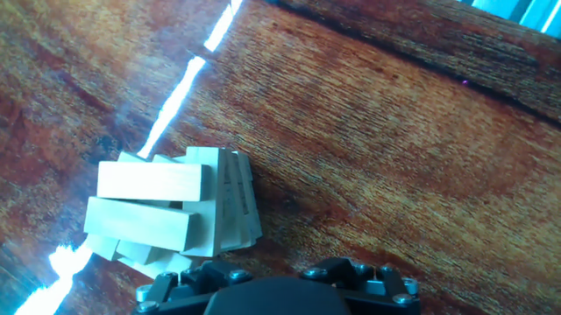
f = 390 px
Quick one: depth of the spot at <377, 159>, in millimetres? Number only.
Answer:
339
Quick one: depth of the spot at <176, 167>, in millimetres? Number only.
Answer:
264
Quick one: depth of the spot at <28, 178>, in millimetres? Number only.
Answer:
413
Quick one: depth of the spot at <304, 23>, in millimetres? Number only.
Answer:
362
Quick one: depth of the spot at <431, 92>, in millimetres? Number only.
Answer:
334
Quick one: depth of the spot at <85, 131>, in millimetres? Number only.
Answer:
403
